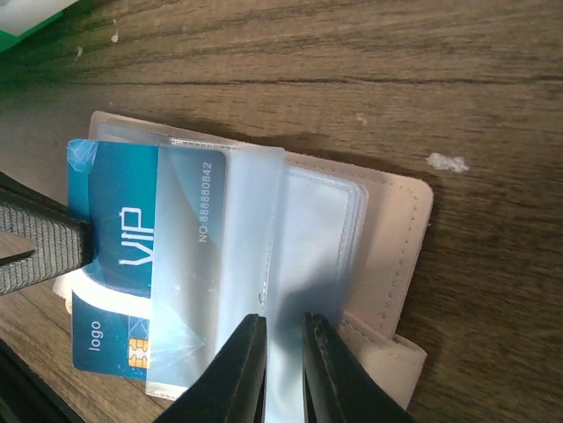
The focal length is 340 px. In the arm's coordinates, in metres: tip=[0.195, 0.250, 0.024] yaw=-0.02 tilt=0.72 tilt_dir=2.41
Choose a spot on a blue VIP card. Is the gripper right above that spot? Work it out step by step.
Blue VIP card: pixel (151, 200)
Where the gripper would land: (291, 332)
Error right in the image ≈ -0.046 m
Error up in the image ≈ 0.038 m
Image right, in the arm's axes = (cos(yaw), sin(yaw)) = (cos(-0.02), sin(-0.02)) = (1.000, -0.020)
Image up, in the arm's axes = (-sin(yaw), cos(yaw)) = (0.020, 1.000)
Move = error right × image right + error up × image up = -0.046 × (1.000, -0.020) + 0.038 × (0.020, 1.000) = (-0.045, 0.039) m
Target = tip + move = (0.195, 0.250) + (-0.045, 0.039) = (0.150, 0.289) m
Distance to move = √((-0.045)² + 0.039²) = 0.060 m
Lined up (within 0.02 m)? 0.060 ≥ 0.02, so no
